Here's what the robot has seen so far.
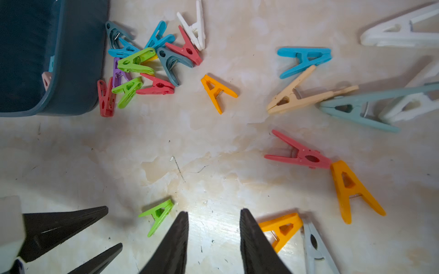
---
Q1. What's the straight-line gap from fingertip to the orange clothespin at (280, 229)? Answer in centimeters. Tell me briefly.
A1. Close to 9.8 centimetres.

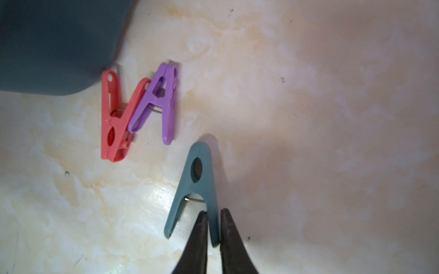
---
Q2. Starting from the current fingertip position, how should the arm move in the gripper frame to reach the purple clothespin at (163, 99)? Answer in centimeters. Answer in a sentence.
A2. The fingertips need to go 3.4 centimetres left, 6.2 centimetres up and 3.5 centimetres forward.

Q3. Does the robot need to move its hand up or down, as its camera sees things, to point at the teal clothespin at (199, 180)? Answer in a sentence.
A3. Head up to aim at the teal clothespin at (199, 180).

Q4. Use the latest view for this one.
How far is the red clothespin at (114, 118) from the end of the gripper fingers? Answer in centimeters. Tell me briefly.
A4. About 9.0 centimetres.

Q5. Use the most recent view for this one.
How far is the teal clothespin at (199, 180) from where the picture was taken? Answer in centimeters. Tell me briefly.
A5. Roughly 9.6 centimetres from the viewpoint.

